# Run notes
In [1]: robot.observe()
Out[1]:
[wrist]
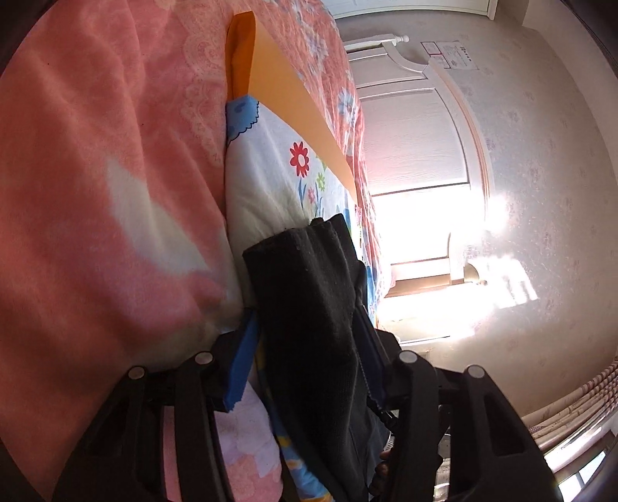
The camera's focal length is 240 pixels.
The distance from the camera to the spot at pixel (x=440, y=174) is 37 in.
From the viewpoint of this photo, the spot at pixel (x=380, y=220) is 41 in away.
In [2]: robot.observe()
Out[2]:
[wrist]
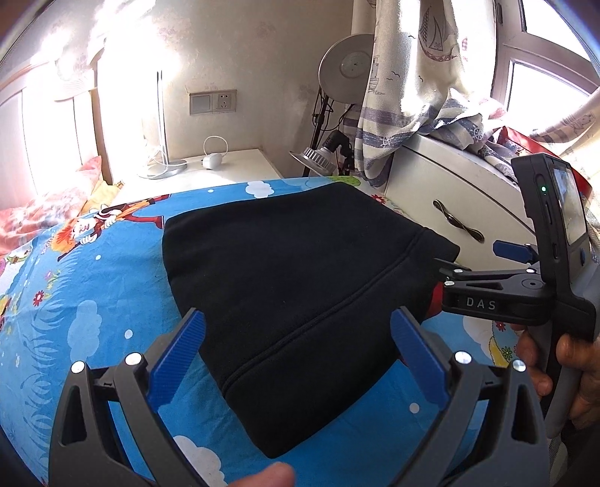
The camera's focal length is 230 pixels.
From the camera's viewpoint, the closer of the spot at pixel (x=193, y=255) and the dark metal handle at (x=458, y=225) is the spot at pixel (x=193, y=255).
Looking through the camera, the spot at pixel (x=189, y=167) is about 26 in away.
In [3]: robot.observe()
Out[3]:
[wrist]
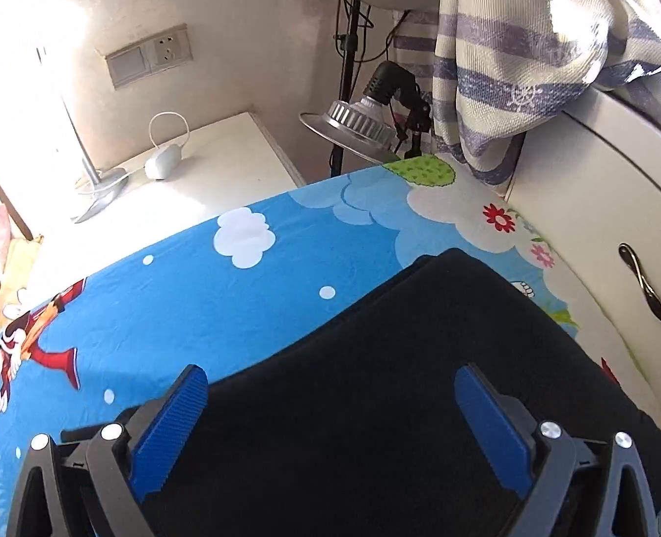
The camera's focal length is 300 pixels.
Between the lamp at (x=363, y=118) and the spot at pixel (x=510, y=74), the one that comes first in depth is the spot at pixel (x=510, y=74).
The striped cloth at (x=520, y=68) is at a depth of 7 in.
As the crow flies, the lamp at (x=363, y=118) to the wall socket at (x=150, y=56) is 18 in.
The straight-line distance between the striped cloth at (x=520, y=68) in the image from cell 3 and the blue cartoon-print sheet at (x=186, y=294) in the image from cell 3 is 14 in.
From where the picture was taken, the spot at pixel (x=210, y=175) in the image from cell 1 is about 5 in away.
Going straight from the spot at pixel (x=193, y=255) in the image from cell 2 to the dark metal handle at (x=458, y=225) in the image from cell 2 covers 16 in.
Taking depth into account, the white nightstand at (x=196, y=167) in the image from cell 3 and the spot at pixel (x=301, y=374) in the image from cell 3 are 17 in apart.
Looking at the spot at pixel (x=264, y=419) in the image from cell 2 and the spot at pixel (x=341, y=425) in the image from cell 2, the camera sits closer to the spot at pixel (x=264, y=419) in the image from cell 2.
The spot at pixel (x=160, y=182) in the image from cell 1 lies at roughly 3 in from the camera.
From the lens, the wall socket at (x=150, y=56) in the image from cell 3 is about 16 in away.
